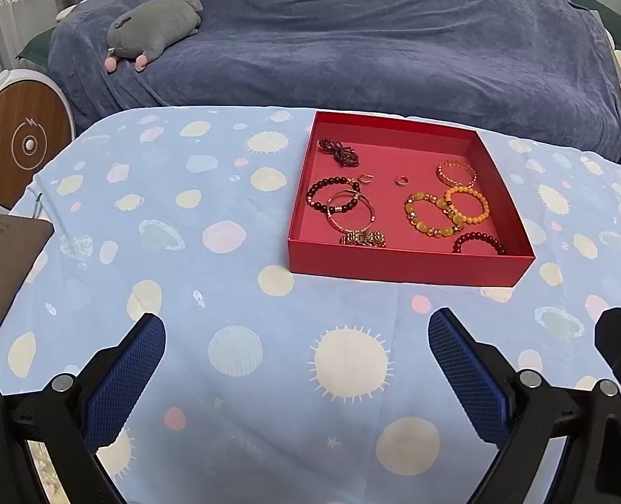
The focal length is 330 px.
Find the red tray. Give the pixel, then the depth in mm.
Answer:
(404, 268), 287 mm

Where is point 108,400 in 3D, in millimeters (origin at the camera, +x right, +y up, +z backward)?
(-51, -40, -66)

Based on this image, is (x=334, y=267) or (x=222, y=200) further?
(x=222, y=200)

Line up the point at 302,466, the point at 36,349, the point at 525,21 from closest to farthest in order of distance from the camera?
the point at 302,466 < the point at 36,349 < the point at 525,21

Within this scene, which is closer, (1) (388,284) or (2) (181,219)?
(1) (388,284)

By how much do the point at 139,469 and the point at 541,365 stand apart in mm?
359

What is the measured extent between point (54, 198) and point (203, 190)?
0.255 m

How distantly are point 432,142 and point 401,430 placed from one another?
1.259 ft

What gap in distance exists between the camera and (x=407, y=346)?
26.5 centimetres

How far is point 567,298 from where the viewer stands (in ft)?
0.933

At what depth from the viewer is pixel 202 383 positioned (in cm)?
23.9

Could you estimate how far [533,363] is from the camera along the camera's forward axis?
243mm

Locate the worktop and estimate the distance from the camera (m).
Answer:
(241,297), 0.294 m

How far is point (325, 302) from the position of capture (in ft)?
0.963

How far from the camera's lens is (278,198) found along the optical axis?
0.379m

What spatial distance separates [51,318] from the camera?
0.258m

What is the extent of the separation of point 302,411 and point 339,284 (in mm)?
124

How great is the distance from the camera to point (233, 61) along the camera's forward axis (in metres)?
0.853

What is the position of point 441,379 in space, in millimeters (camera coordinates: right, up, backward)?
(110, -110, -243)
